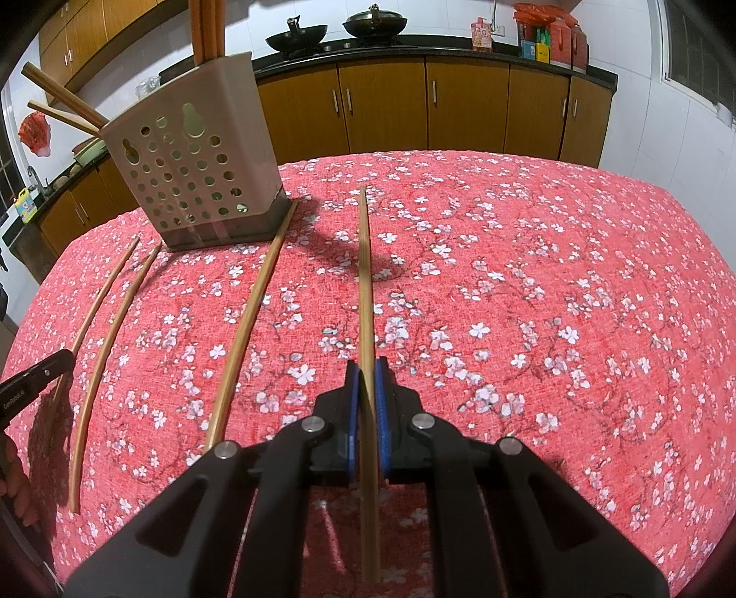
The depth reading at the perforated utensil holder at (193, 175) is 16.3cm.
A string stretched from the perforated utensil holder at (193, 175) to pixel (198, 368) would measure 13.6cm.
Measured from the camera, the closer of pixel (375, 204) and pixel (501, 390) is pixel (501, 390).
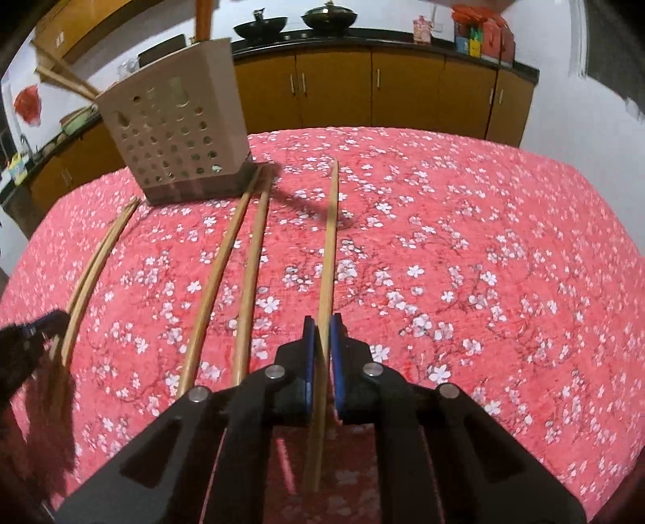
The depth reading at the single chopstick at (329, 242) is 17.1cm.
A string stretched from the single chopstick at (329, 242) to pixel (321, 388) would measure 9.8cm.
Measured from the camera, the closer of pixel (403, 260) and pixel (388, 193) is pixel (403, 260).
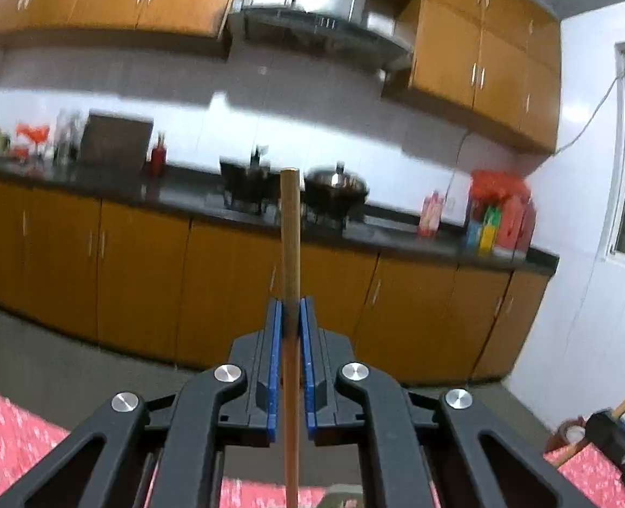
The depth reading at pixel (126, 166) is 153.5cm.
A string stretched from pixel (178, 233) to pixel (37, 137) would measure 122.9cm.
